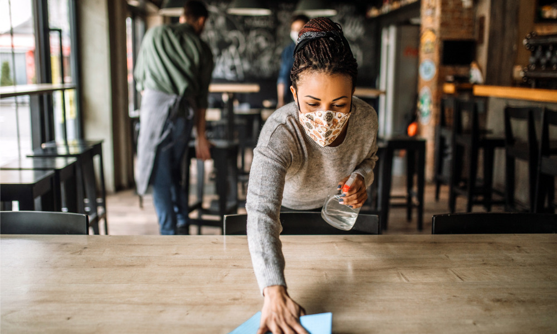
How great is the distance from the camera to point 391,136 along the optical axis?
3.43 metres

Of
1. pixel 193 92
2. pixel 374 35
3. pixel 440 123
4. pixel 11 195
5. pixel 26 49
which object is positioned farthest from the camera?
pixel 374 35

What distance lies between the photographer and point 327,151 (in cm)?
116

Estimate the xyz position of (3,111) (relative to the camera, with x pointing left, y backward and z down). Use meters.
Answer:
(1.90, -3.08, -0.38)

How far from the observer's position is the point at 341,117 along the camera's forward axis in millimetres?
1022

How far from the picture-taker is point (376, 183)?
143 inches

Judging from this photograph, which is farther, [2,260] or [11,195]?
[11,195]

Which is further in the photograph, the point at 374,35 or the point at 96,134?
the point at 374,35

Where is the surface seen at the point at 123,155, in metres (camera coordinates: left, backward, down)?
(1.63, -4.69, -0.13)

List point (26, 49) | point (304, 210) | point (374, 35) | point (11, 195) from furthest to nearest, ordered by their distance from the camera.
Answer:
point (374, 35) → point (26, 49) → point (11, 195) → point (304, 210)

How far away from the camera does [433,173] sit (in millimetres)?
5207

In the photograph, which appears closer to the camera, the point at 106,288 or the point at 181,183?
the point at 106,288

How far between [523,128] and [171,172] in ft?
9.87

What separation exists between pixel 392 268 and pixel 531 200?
7.65 feet

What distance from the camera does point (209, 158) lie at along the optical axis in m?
2.88

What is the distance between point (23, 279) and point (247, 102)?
745 centimetres

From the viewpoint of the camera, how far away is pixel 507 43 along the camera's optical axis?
464cm

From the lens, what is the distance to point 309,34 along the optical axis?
3.36 feet

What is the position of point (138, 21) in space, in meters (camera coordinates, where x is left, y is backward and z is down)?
(2.14, -6.80, -2.22)

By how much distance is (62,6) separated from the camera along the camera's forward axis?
156 inches

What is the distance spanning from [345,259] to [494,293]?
0.33 metres

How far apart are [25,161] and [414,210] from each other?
320 centimetres

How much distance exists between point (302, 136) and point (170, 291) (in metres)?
0.48
